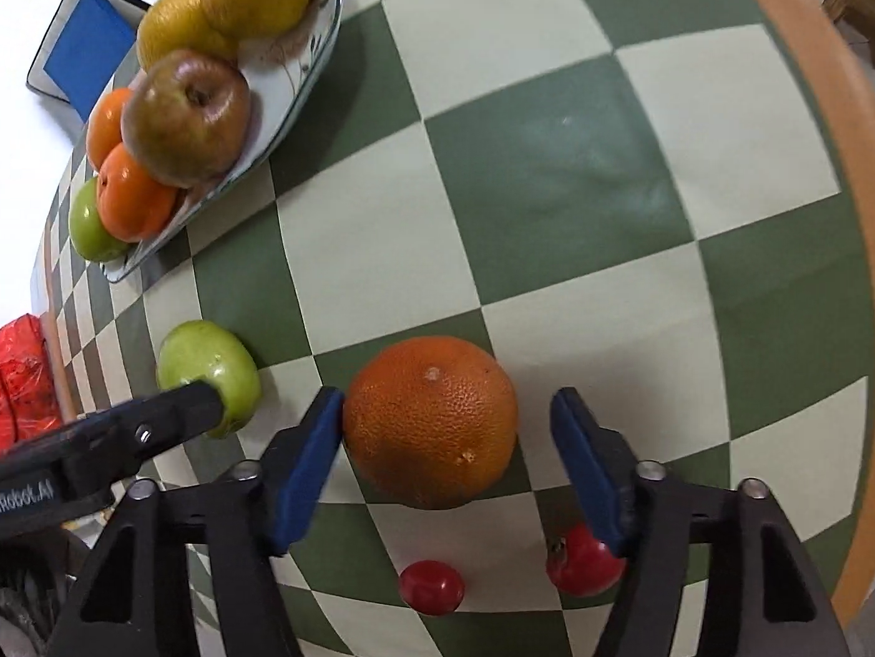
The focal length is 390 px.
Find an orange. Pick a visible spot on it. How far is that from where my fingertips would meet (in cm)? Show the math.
Where the fingertips would meet: at (449, 399), depth ≈ 12.9 cm
Orange: at (430, 414), depth ≈ 9.3 cm
Forward = object depth − fingertip depth = 9.3 − 12.9 = -3.6 cm
Right of the fingertips ≈ -0.5 cm
Down from the fingertips ≈ -0.6 cm
Total distance = √(forward² + right² + down²) = √((-3.6)² + (-0.5)² + (-0.6)²) = 3.7 cm
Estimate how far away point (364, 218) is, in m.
0.150
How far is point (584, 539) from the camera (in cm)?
11.1
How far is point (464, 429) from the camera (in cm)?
9.2
